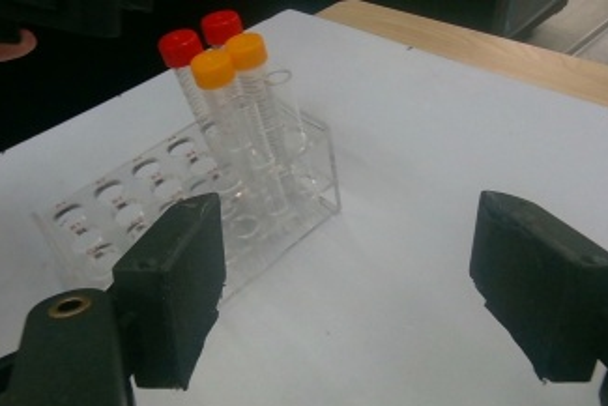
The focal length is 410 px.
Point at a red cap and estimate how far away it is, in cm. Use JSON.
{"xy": [180, 47], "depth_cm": 20.6}
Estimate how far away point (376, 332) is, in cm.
22.5
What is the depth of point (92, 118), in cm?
41.2
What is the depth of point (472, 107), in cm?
34.5
